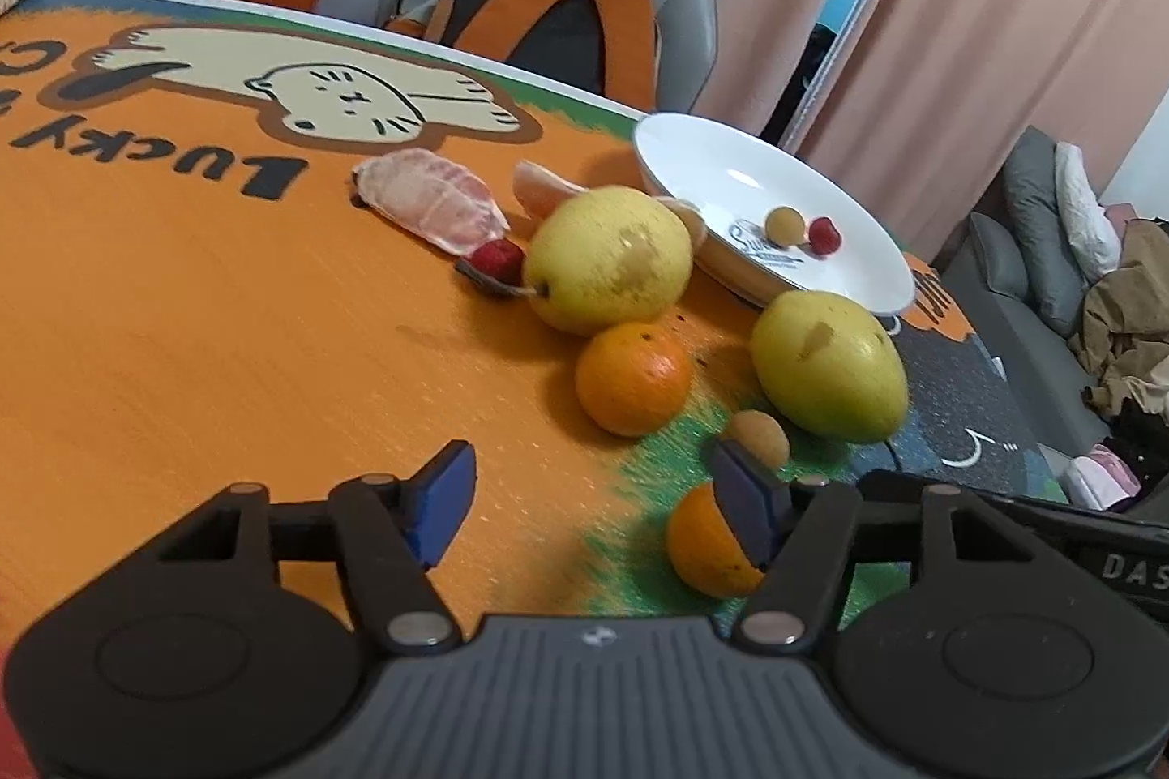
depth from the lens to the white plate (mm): 424
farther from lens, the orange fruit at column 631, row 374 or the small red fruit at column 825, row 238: small red fruit
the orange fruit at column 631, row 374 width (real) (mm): 42
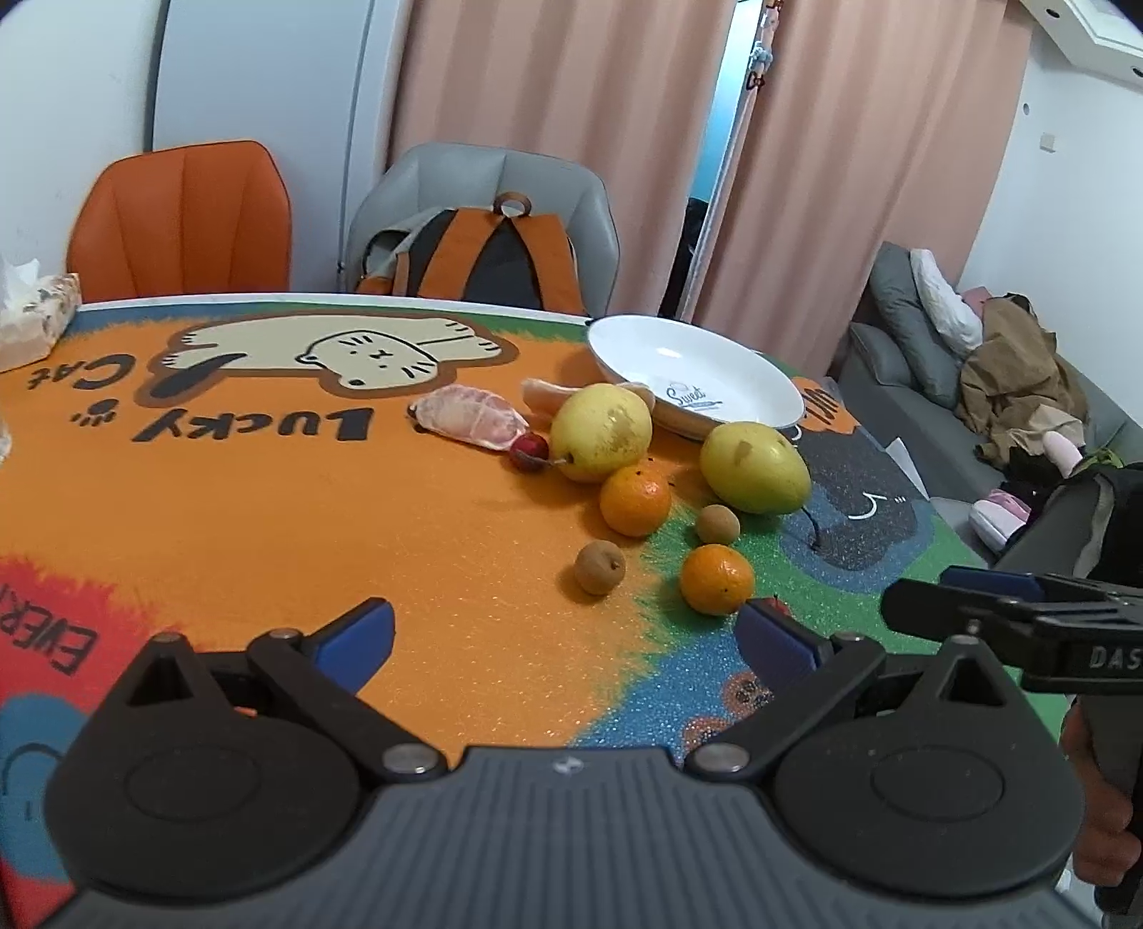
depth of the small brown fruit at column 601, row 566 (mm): 264
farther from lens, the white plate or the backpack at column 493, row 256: backpack
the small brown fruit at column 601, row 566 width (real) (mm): 27
